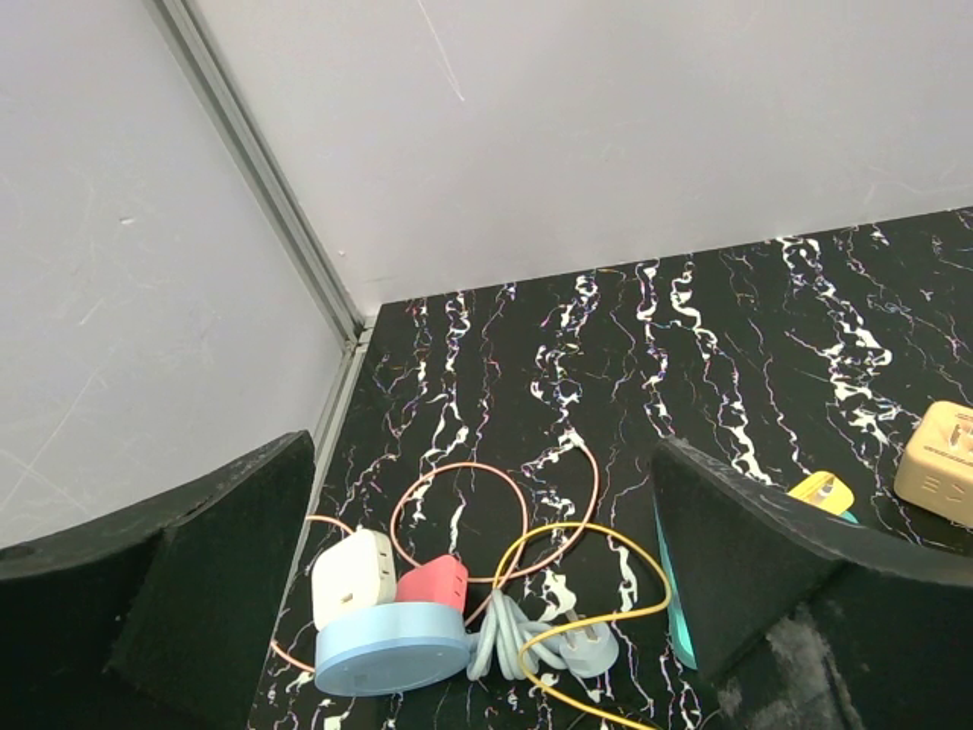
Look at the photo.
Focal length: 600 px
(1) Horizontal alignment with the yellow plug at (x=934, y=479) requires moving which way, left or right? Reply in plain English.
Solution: Right for the yellow plug at (x=934, y=479).
